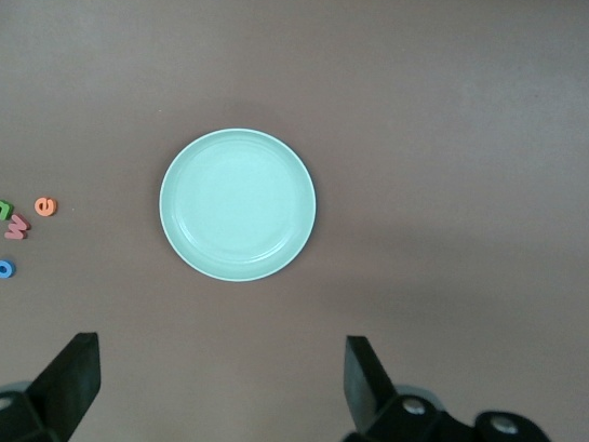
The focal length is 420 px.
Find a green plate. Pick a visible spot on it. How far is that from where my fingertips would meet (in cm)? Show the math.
Where the fingertips would meet: at (225, 345), depth ≈ 16.4 cm
Green plate: at (237, 204), depth ≈ 55.2 cm
Ahead = object depth - fingertip depth = 55.2 - 16.4 = 38.8 cm
Right of the fingertips ≈ -1.1 cm
Down from the fingertips ≈ -4.4 cm
Straight-line distance = √(ahead² + right² + down²) = √(38.8² + (-1.1)² + (-4.4)²) = 39.1 cm
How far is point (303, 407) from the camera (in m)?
0.610
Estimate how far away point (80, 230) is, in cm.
57.1
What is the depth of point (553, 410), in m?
0.600
